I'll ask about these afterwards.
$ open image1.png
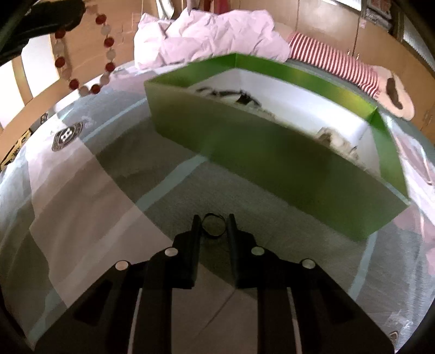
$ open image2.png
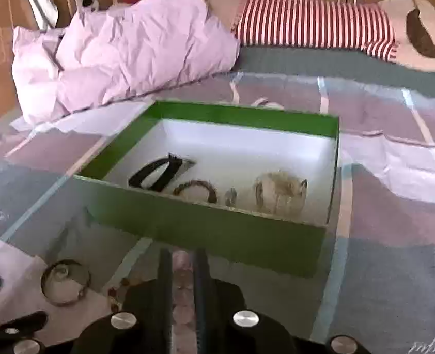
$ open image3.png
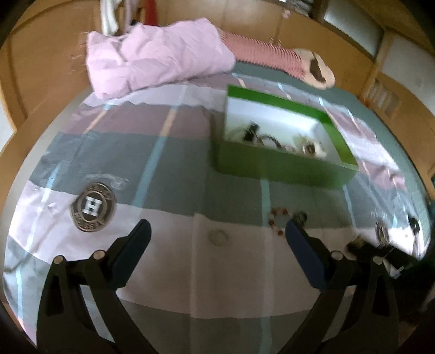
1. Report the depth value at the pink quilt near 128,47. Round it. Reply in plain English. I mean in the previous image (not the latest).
Around 64 centimeters.
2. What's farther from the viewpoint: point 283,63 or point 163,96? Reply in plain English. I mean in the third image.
The farther one is point 283,63.
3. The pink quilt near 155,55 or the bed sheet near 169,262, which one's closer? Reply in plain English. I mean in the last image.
The bed sheet is closest.
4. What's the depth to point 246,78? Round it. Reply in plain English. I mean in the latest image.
Estimated at 58 centimeters.
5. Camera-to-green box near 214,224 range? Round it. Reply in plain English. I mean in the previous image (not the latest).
Roughly 29 centimeters from the viewpoint.
